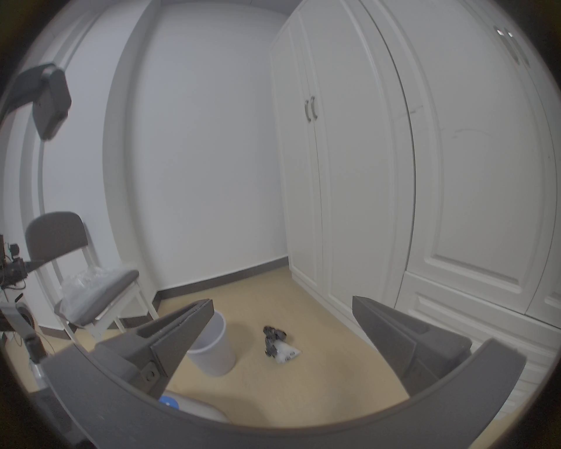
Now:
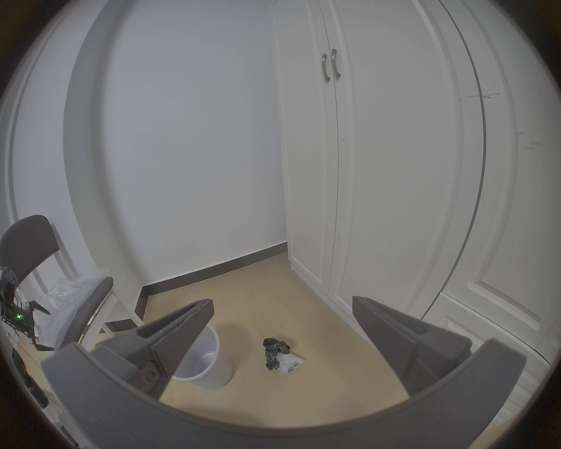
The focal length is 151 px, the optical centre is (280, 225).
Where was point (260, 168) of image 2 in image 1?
[264, 191]
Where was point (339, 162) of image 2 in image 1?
[320, 182]
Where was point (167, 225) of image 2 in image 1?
[185, 237]
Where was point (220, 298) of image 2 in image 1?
[227, 302]
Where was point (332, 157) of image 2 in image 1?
[315, 179]
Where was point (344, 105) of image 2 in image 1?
[321, 140]
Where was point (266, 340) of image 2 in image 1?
[265, 327]
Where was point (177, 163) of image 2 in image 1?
[196, 185]
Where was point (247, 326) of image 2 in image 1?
[251, 324]
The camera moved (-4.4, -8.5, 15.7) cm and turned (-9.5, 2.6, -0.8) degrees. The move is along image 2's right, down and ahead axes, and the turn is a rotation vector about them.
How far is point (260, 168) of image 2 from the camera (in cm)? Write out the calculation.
Match in image 1: (264, 191)
Lens distortion: small
Without the rotation = (264, 191) rotated by (9.5, -2.6, 0.8) degrees = (257, 163)
Shift in y = 163 - 168 = -5 px, too small to triangulate
Depth ≈ 94.8 cm
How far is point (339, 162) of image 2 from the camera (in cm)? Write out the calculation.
Match in image 1: (320, 182)
Lens distortion: too large to triangulate
Depth ≈ 46.2 cm
